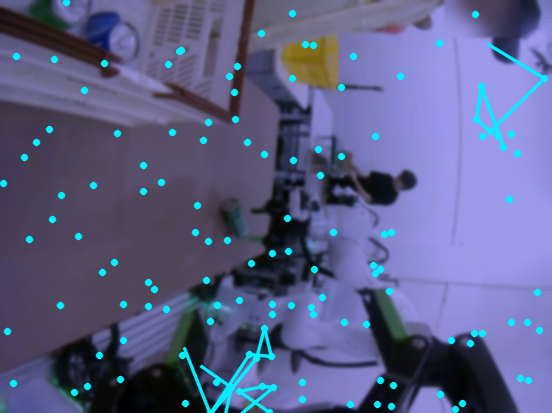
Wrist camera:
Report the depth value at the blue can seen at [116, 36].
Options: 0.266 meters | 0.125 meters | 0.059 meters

0.266 meters

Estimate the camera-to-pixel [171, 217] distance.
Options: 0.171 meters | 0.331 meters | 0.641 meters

0.641 meters

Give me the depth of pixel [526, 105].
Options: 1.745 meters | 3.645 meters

3.645 meters

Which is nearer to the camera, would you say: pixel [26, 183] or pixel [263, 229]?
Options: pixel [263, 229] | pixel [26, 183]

pixel [26, 183]

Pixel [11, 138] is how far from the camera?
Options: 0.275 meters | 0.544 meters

0.275 meters

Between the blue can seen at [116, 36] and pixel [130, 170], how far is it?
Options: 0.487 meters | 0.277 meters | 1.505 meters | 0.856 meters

0.277 meters

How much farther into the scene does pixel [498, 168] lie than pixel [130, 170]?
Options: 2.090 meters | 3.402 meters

3.402 meters

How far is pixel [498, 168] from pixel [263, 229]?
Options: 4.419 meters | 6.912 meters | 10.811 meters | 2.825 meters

4.419 meters

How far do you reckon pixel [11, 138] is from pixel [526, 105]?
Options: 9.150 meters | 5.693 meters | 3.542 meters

5.693 meters

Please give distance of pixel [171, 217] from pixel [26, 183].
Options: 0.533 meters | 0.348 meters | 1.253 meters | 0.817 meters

0.348 meters

